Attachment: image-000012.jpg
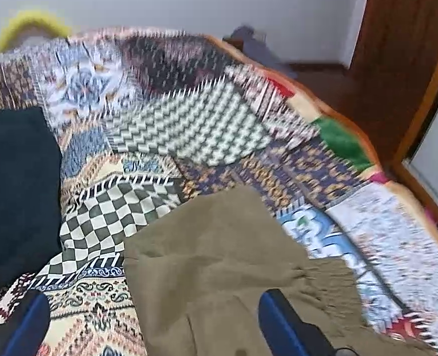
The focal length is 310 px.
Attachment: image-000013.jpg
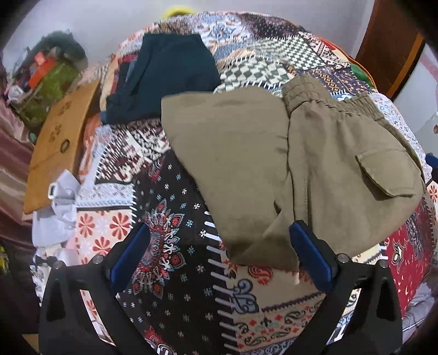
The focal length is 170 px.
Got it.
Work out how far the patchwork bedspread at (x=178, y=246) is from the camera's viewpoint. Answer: It's about 12.9 centimeters away.
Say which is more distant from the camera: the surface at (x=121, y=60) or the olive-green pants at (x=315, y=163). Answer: The surface at (x=121, y=60) lies farther out.
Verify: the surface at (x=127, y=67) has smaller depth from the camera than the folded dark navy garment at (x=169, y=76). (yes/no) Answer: No.
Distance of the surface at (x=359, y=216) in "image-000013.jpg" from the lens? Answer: Somewhere near 9.0 centimeters.
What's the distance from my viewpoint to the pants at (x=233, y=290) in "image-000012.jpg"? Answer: Approximately 23.2 centimeters.
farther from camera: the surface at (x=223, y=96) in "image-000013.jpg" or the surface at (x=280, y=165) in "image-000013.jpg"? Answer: the surface at (x=223, y=96) in "image-000013.jpg"
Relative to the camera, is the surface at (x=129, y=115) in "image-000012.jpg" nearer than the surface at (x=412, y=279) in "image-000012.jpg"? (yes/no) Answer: No.
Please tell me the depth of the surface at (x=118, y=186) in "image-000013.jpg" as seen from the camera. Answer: Looks like 24.3 centimeters.
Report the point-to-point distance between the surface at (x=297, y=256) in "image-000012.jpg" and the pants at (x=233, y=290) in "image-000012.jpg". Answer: About 8.1 centimeters apart.
